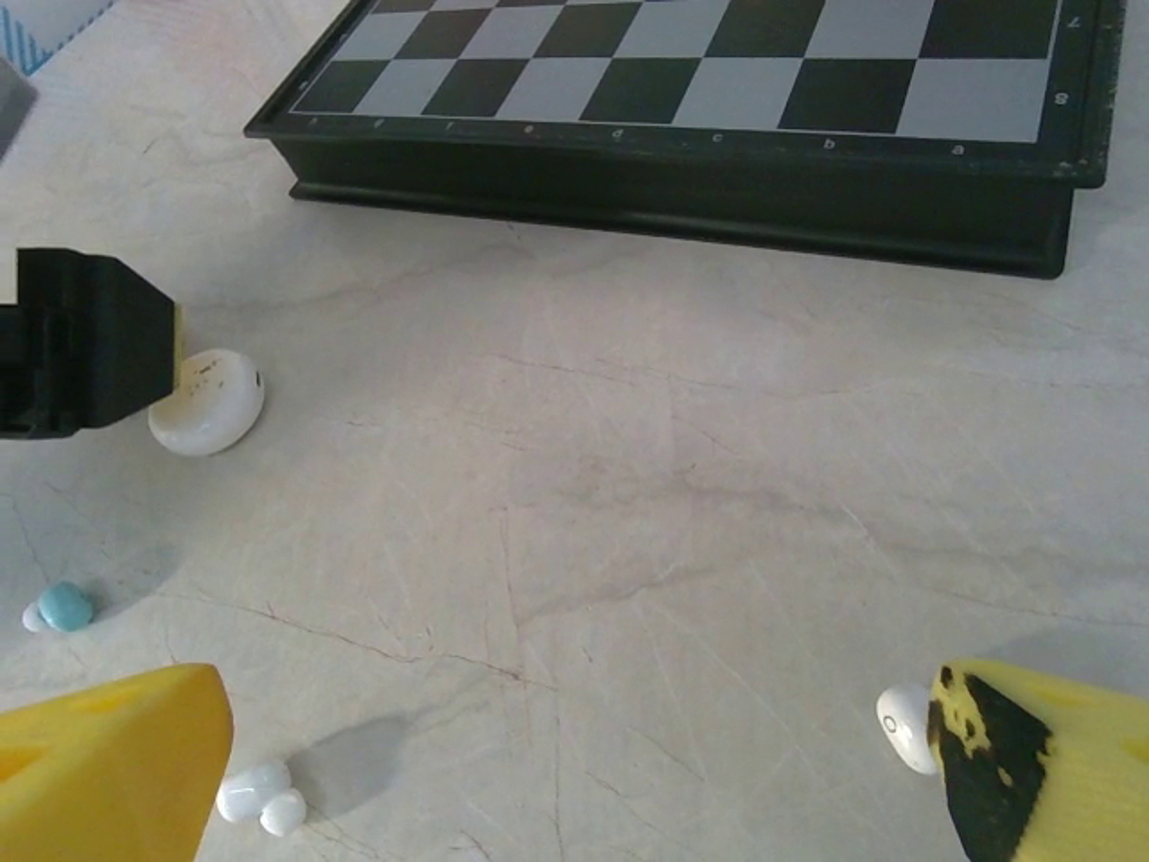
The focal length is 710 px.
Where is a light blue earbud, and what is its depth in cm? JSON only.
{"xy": [63, 609], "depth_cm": 26.4}
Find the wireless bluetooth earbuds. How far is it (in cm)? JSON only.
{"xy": [261, 794], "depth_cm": 21.8}
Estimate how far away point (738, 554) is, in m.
0.22
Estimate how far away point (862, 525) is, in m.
0.21
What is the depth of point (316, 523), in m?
0.27
